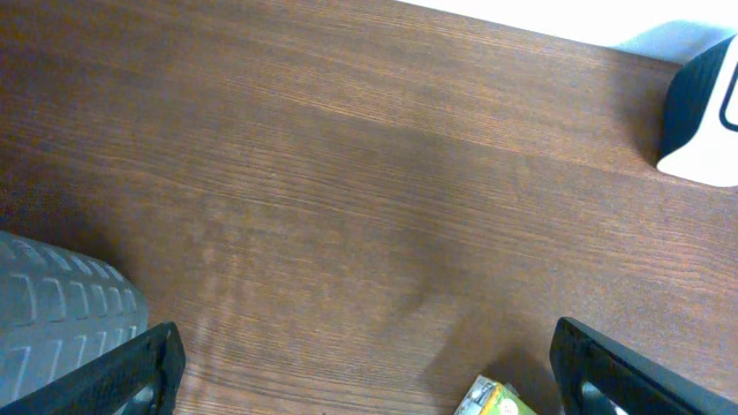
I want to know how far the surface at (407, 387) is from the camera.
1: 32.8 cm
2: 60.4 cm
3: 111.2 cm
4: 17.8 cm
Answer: 1
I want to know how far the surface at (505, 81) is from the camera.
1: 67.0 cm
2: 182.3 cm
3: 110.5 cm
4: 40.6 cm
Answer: 4
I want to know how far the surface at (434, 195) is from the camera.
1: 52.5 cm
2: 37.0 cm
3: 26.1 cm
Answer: 2
